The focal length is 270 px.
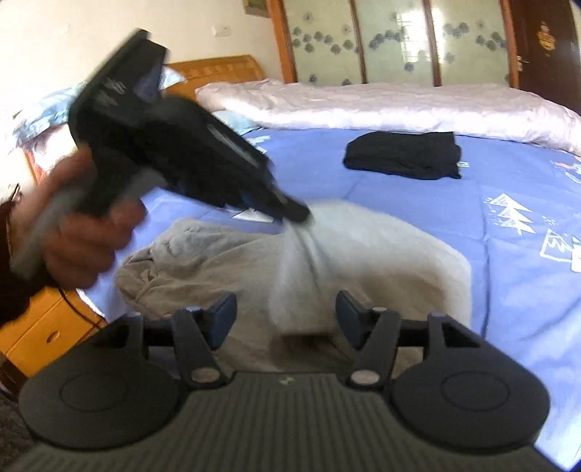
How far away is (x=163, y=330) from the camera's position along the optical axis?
81mm

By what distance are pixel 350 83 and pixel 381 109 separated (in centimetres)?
144.0

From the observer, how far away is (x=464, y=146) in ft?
1.882

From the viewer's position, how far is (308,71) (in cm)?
207.7

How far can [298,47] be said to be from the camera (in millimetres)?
1974

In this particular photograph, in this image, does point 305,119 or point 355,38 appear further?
point 355,38

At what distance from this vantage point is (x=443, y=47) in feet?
4.671

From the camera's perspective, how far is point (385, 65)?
1756 millimetres

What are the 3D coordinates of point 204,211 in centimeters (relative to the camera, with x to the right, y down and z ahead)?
(-15.3, -4.4, 50.0)

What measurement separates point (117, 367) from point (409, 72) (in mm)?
2329

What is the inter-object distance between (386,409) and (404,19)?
7.794 ft

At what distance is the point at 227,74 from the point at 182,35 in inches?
16.38

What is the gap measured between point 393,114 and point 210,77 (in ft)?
3.752

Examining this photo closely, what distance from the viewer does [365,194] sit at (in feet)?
1.446

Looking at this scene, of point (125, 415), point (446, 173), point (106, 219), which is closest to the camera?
point (125, 415)

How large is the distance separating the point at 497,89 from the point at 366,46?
50.82 inches

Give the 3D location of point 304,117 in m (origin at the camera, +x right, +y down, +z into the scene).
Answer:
(0.072, -0.454, 0.985)

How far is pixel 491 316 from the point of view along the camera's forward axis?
0.608 feet

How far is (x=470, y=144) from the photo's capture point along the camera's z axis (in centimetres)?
58.3

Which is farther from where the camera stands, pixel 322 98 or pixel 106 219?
pixel 322 98

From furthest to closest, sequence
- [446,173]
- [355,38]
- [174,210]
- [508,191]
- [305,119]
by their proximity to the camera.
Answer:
[355,38], [305,119], [174,210], [446,173], [508,191]

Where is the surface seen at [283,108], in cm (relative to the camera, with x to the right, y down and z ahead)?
(-1.1, -56.0, 111.7)
